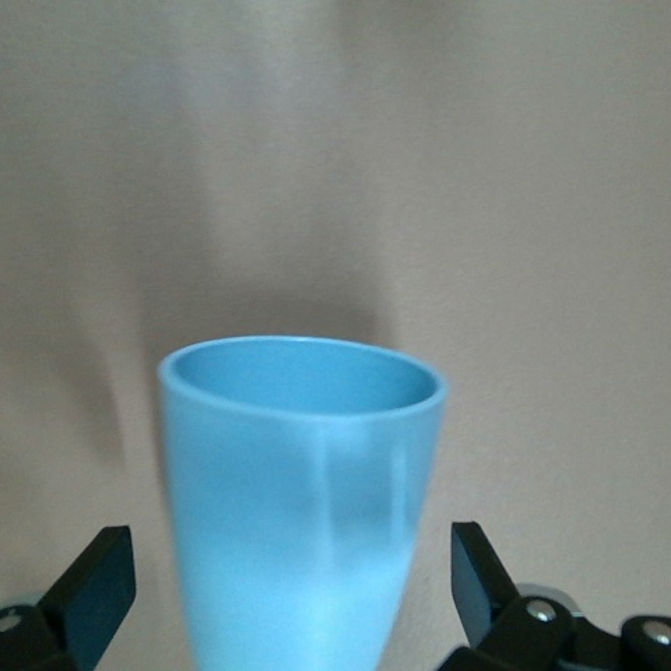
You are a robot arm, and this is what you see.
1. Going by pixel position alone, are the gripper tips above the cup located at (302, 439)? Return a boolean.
false
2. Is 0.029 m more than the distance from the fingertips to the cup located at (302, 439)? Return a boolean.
false
